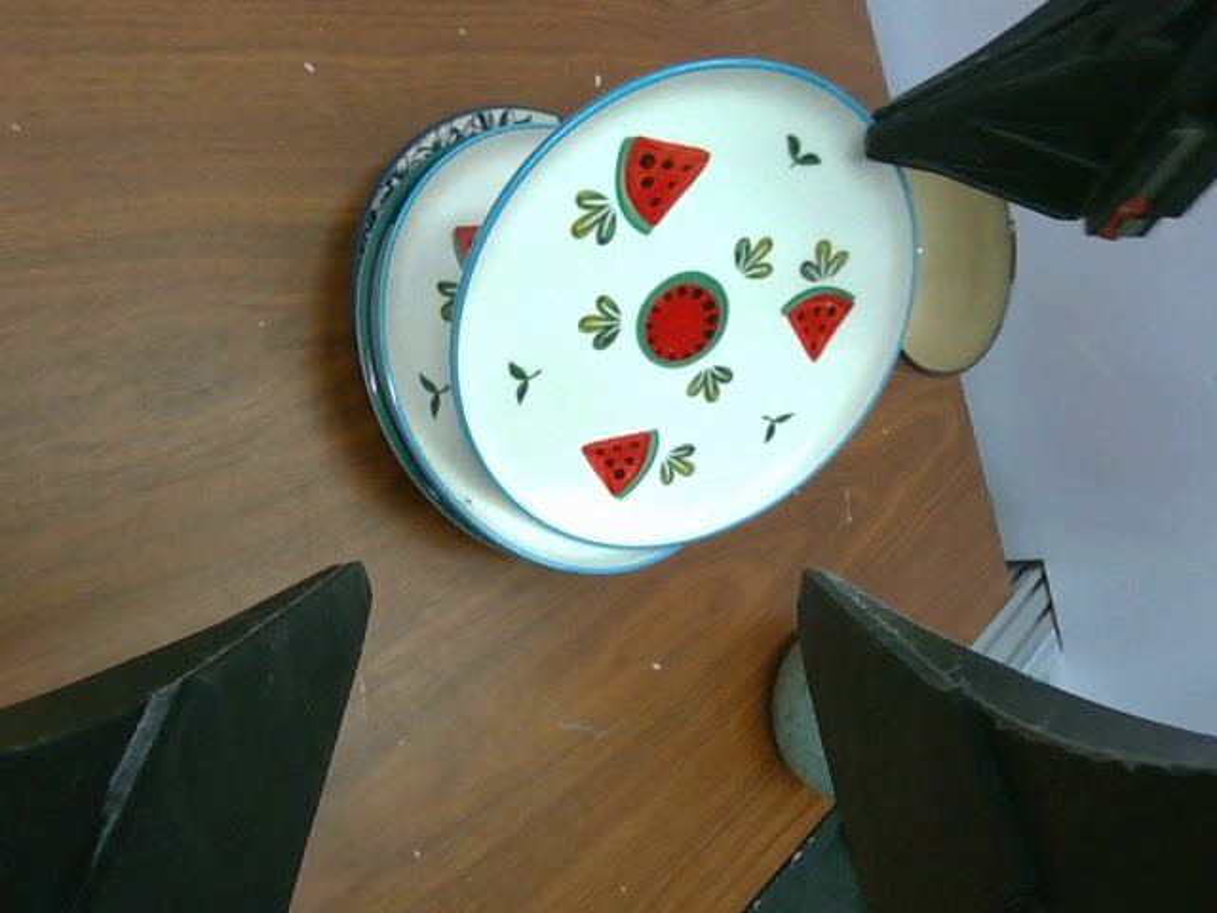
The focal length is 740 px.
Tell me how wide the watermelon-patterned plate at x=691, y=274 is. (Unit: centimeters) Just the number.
19.7

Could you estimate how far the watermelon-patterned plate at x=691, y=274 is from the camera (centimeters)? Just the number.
29.6

